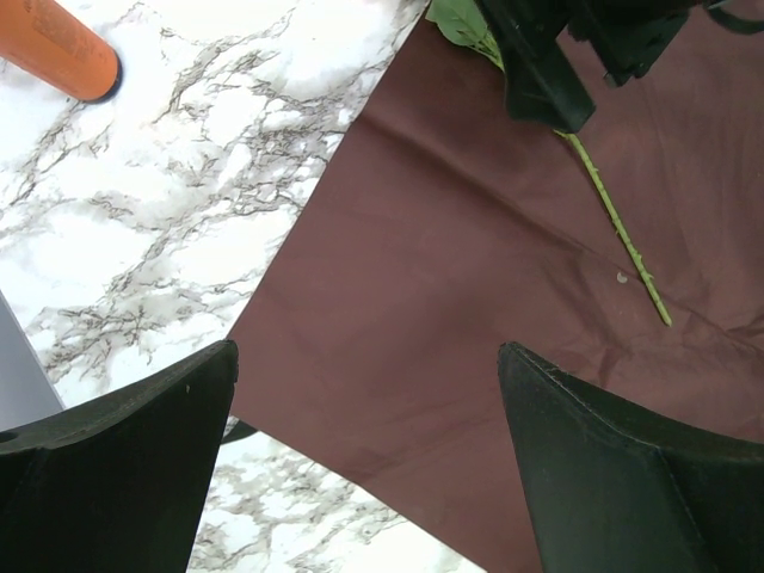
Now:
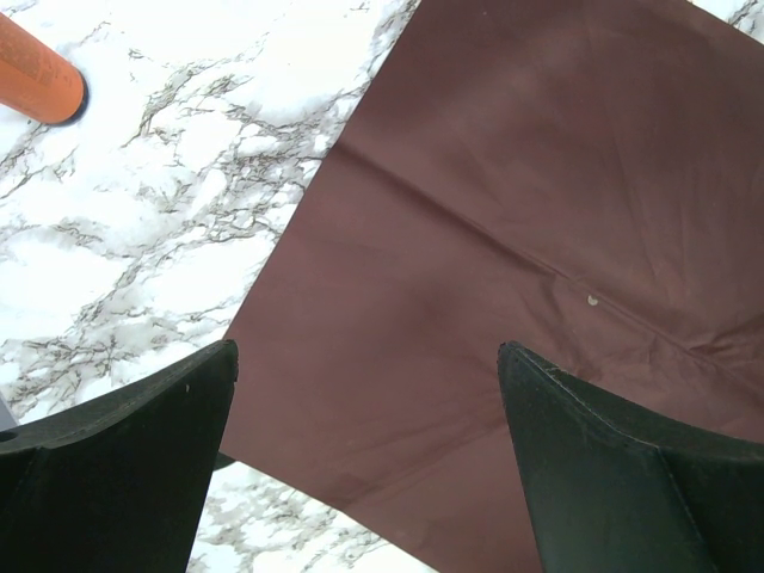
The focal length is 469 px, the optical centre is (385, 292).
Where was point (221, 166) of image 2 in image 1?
[246, 141]
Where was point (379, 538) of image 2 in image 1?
[396, 515]
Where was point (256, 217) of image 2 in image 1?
[279, 191]
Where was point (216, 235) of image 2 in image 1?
[241, 209]
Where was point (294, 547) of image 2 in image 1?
[311, 520]
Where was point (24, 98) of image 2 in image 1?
[62, 73]
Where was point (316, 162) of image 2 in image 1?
[339, 136]
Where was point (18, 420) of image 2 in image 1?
[53, 386]
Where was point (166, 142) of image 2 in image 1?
[194, 118]
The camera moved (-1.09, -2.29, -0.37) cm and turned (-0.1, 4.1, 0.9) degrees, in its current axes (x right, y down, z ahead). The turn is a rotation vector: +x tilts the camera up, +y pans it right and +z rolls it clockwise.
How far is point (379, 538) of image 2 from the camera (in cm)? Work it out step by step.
In image 1: (396, 515)
Lens distortion: small
Without the rotation = (396, 515) rotated by (0.1, -4.1, -0.9) degrees = (366, 514)
Disparity in y = 514 − 538 = -24 px
Pixels from centre = 514 − 292 = 222 px
Depth = (focal length × move down − pixels from centre × move ahead) ÷ disparity = (469 × (-2.29) − 222 × (-0.37)) ÷ (-24) = (-1074.01 − (-82.14)) ÷ (-24) = -991.87 ÷ (-24) = 41.3 cm
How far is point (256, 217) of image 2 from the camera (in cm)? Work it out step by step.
In image 1: (279, 191)
Lens distortion: small
Without the rotation = (279, 191) rotated by (0.1, -4.1, -0.9) degrees = (241, 190)
Disparity in y = 190 − 217 = -27 px
Pixels from centre = 190 − 292 = -102 px
Depth = (focal length × move down − pixels from centre × move ahead) ÷ disparity = (469 × (-2.29) − (-102) × (-0.37)) ÷ (-27) = (-1074.01 − 37.74) ÷ (-27) = -1111.75 ÷ (-27) = 41.2 cm
